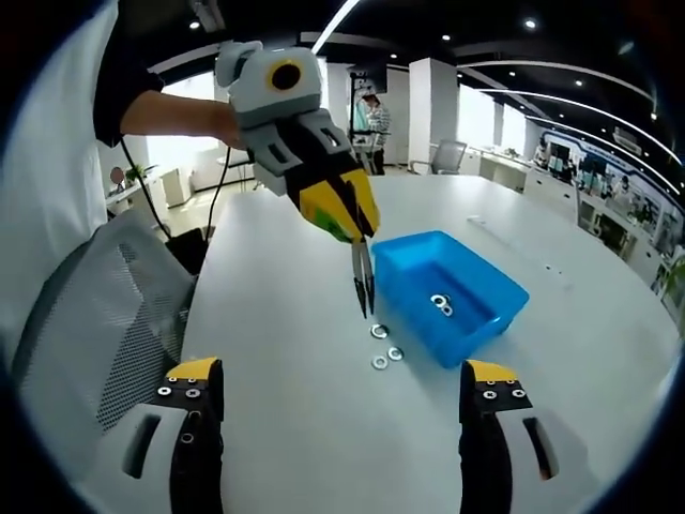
In this image, the depth of the tweezers located at [363, 281] is roughly 17.1 centimetres.
Between the spot at pixel [260, 329] and the spot at pixel [432, 81], the greater distance from the camera belongs to the spot at pixel [432, 81].
Depth-wise, of the spot at pixel [523, 342] and the spot at pixel [495, 109], the nearer is the spot at pixel [523, 342].
From the viewpoint of this photo, the spot at pixel [431, 104] is 319.1 centimetres away.
Measured from the camera, the spot at pixel [316, 211] is 14.2 centimetres away.
